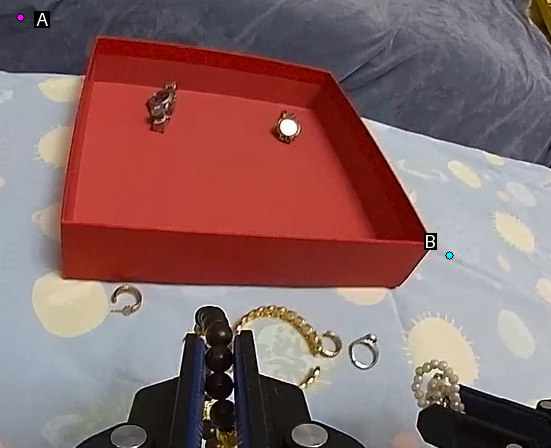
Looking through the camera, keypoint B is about 384 mm away.
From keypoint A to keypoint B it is 784 mm.
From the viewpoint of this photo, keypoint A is 666 mm away.
